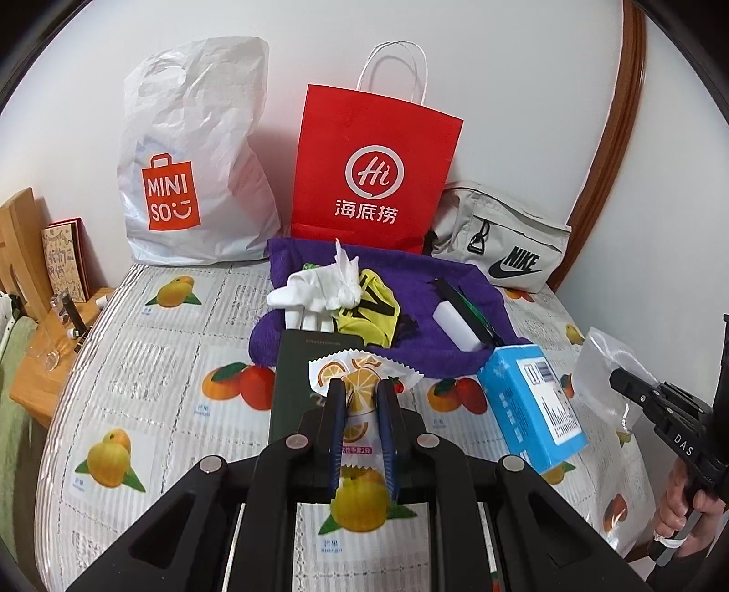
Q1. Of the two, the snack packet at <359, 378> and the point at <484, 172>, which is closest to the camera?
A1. Going with the snack packet at <359, 378>.

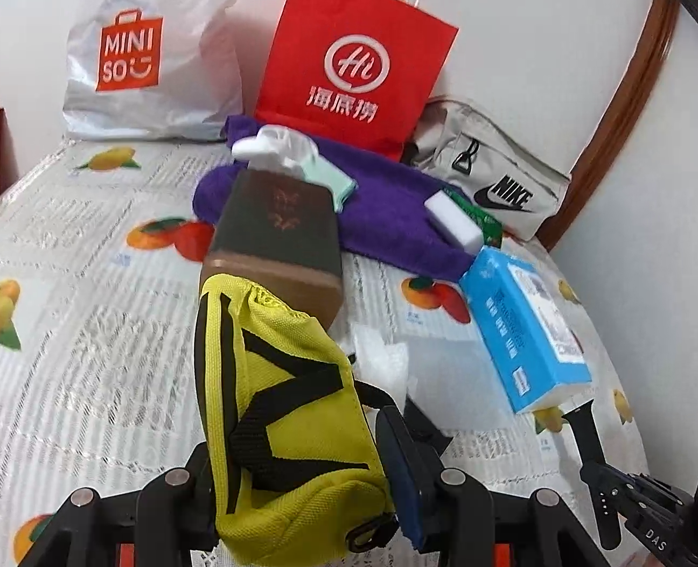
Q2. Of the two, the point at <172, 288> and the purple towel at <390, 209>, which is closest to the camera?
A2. Going with the point at <172, 288>.

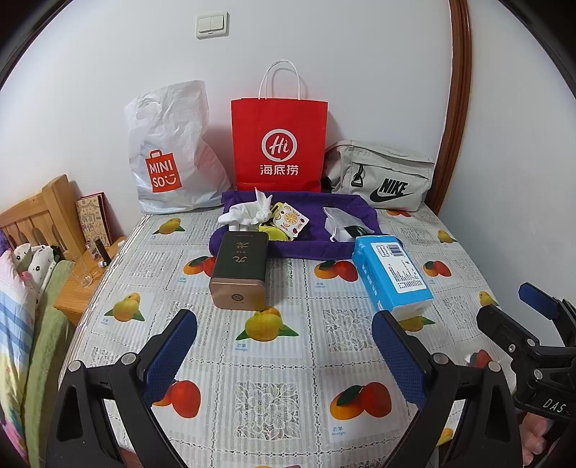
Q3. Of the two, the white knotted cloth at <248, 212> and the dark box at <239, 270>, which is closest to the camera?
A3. Going with the dark box.

